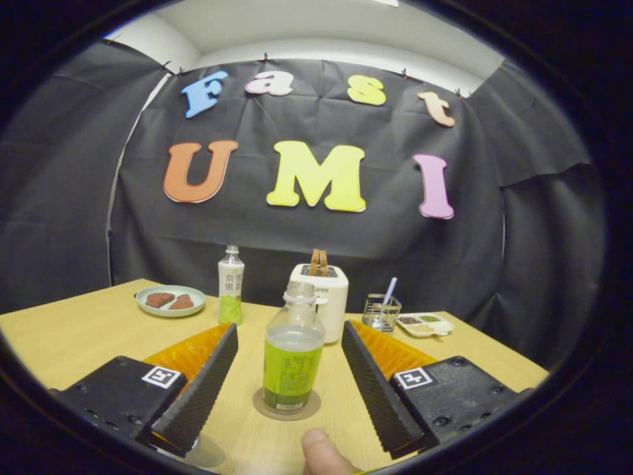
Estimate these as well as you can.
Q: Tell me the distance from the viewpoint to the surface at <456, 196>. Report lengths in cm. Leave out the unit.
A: 70
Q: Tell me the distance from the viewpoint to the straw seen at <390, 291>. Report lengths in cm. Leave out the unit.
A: 52
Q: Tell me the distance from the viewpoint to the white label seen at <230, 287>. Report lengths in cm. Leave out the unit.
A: 43
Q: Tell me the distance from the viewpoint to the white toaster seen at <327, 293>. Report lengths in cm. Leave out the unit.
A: 40
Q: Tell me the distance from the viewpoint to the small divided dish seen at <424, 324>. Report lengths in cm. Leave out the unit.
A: 47
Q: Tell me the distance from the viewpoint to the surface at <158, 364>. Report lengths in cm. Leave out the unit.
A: 6
